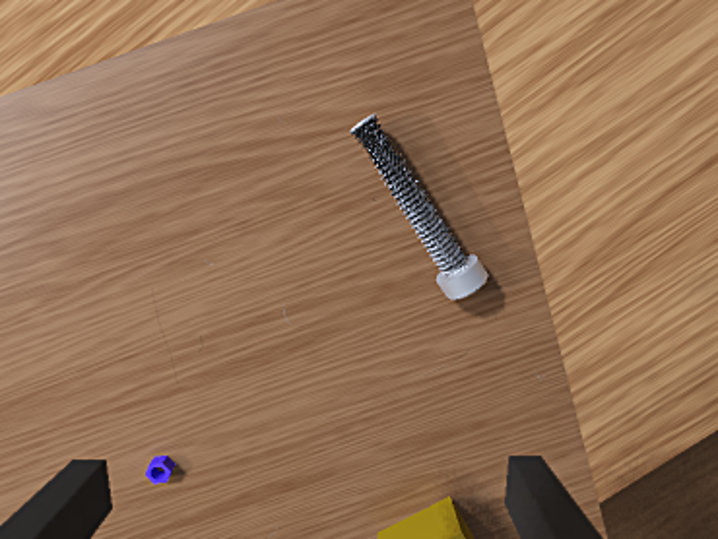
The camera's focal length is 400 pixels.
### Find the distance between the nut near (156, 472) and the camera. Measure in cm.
24.3 cm

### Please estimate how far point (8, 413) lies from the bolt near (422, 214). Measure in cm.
25.8 cm

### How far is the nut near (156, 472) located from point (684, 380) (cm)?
32.4 cm

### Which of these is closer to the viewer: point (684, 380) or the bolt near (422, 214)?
The bolt near (422, 214)

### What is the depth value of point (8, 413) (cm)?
23.5 cm

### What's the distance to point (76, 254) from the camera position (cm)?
21.5 cm

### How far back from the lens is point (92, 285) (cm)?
21.9 cm

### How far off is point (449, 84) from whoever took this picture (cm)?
20.1 cm

